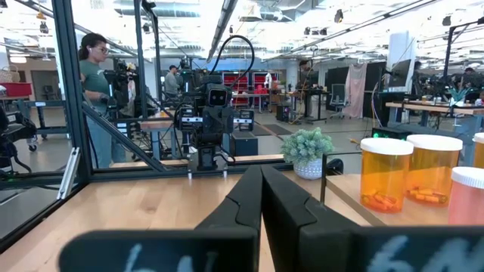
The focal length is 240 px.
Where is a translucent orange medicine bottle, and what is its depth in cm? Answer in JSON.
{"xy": [387, 152], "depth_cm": 22.3}
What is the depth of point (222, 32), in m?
4.830
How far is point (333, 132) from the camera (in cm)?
479.3
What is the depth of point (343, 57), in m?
5.578
